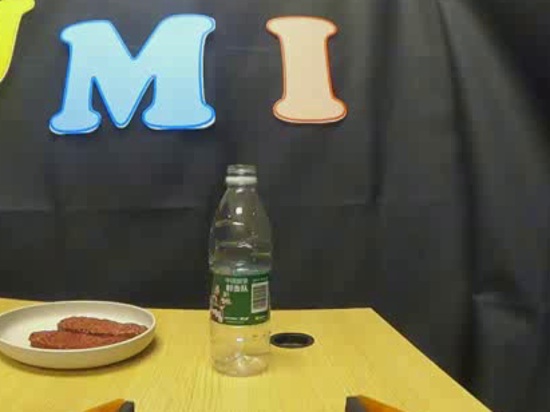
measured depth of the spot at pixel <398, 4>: 90.5 cm
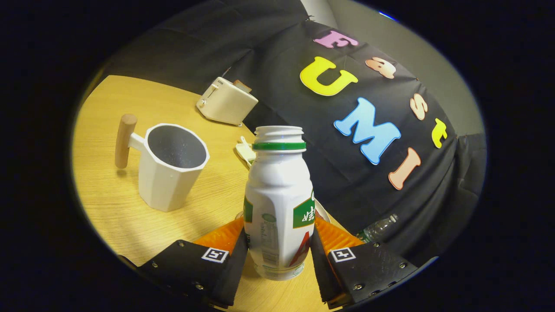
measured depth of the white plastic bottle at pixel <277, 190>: 8.8 cm
